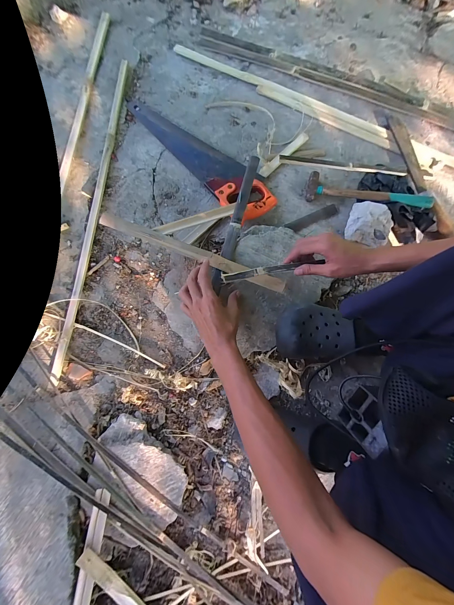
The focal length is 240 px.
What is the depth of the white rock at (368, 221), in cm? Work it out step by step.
Edge pixels: (348, 216), (391, 230)
Real size across the view ≈ 10.7 cm
Size in pixels = √((391 − 348)² + (230 − 216)²) = 45 px
Depth = focal length × real size ÷ size in pixels = 240 × 10.7 ÷ 45 = 57.1 cm
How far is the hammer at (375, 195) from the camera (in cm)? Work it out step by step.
Edge pixels: (305, 188), (431, 195)
Real size across the view ≈ 31.1 cm
Size in pixels = √((431 − 305)² + (195 − 188)²) = 126 px
Depth = focal length × real size ÷ size in pixels = 240 × 31.1 ÷ 126 = 59.2 cm
